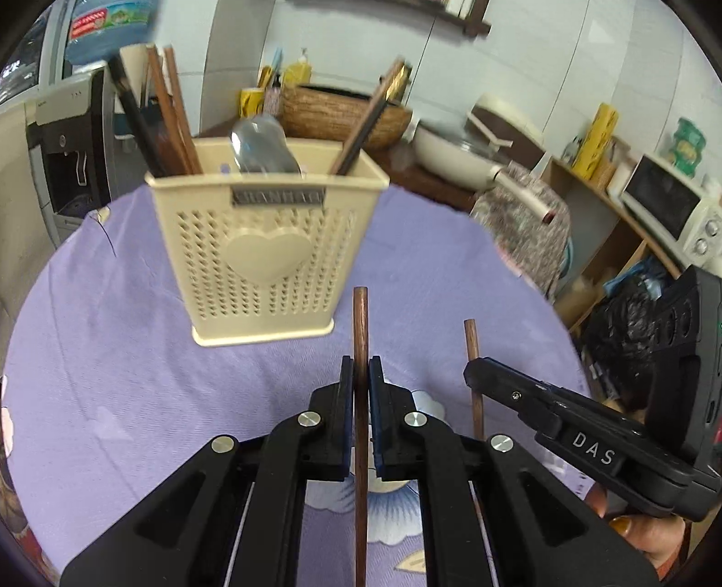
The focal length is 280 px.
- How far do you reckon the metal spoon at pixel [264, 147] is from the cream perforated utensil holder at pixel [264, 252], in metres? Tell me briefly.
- That's roughly 0.065 meters.
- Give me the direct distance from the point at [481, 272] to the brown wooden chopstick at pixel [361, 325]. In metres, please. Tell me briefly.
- About 0.312 meters, straight-line.
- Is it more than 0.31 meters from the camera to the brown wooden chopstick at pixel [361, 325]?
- No
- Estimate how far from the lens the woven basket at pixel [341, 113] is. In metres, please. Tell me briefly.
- It's about 0.573 meters away.
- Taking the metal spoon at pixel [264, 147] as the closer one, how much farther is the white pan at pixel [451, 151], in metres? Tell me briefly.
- About 0.461 meters further away.
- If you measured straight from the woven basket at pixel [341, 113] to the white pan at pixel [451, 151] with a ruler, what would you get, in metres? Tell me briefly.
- Close to 0.282 meters.
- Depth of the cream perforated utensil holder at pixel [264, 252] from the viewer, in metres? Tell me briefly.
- 0.167 meters from the camera.
